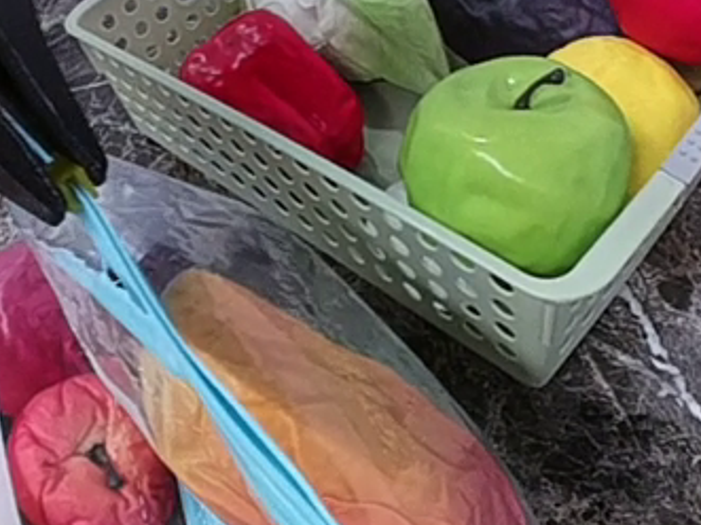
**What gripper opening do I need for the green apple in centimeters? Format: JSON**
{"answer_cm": 6.9}

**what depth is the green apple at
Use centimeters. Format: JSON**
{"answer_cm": 20.1}

